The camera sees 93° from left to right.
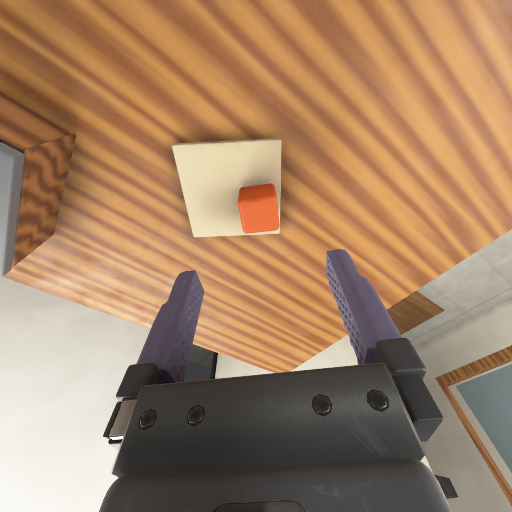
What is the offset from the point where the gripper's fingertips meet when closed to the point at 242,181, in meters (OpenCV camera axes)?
(-0.016, -0.082, 0.106)

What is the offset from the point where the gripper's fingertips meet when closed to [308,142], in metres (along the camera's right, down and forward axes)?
(0.046, -0.115, 0.093)

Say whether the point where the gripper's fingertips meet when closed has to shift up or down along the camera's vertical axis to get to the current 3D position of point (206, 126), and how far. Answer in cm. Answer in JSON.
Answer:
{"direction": "up", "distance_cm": 12.5}

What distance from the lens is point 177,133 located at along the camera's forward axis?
217 millimetres

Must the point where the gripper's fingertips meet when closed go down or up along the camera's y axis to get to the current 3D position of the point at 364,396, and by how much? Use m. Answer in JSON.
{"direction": "down", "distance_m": 0.025}

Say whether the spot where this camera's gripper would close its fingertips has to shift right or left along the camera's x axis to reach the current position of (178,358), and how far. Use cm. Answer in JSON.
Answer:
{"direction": "left", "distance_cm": 3.3}

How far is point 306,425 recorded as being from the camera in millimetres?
55

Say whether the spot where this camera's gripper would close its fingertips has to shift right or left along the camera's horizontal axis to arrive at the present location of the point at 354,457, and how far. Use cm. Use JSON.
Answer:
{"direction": "right", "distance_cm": 1.7}

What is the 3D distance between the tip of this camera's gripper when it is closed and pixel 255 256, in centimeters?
17.4

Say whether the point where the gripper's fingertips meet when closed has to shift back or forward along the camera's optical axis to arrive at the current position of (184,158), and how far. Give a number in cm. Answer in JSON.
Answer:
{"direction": "forward", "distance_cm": 9.3}

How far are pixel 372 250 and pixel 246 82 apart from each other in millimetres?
230

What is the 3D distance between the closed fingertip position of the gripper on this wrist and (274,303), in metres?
0.237

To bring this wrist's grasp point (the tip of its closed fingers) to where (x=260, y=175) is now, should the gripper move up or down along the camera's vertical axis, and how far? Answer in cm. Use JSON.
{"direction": "up", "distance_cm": 8.7}

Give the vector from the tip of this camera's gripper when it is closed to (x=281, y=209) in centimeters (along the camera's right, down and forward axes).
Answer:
(2.5, -6.0, 13.4)

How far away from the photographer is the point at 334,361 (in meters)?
1.611

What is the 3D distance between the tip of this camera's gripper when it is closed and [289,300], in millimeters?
236

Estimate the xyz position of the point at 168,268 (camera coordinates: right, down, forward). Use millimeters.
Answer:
(-115, 16, 314)

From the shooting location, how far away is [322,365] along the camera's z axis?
1.509 meters

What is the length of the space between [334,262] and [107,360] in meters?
1.814

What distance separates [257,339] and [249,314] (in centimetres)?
6.8
